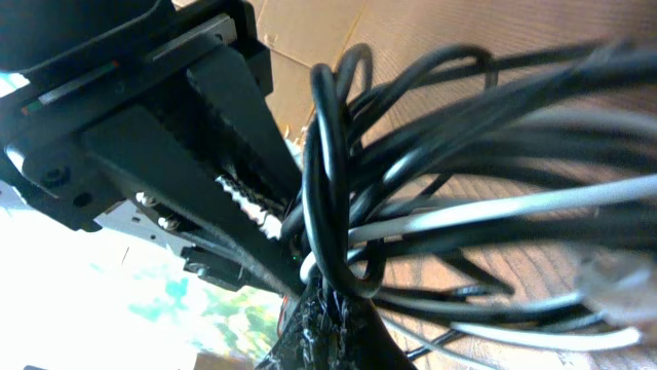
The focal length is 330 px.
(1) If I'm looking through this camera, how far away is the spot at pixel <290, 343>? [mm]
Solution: 64 millimetres
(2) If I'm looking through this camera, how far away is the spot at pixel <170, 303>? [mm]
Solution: 1325 millimetres
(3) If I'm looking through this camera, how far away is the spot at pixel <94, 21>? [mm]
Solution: 89 millimetres
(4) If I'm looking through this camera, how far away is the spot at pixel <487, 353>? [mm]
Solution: 181 millimetres
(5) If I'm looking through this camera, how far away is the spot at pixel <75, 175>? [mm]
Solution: 99 millimetres
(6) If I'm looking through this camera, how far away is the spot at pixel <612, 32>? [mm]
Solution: 178 millimetres
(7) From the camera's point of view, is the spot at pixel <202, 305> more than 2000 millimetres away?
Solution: No
